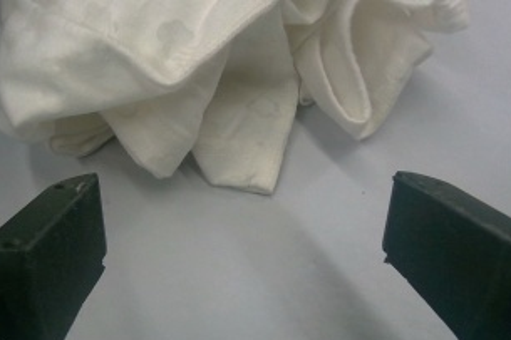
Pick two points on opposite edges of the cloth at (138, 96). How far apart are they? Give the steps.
Actual span ≈ 16.4 cm
Opposite edges: (0, 96), (396, 96)
Apparent span = 396 - 0 = 396 px
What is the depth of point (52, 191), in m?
0.091
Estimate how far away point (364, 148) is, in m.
0.163
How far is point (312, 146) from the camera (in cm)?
17.1
